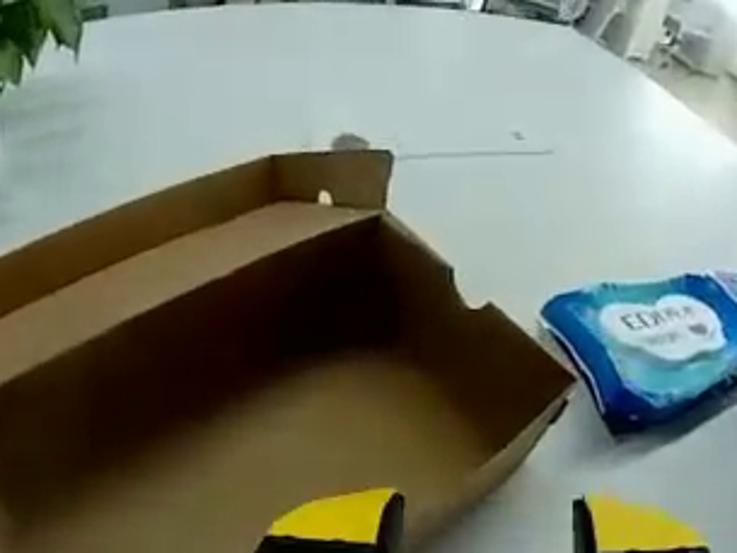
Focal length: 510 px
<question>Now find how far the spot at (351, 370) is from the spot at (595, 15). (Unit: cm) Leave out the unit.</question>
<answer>326</answer>
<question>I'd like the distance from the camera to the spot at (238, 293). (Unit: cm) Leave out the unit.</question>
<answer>28</answer>
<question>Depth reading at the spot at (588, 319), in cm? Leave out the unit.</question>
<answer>33</answer>
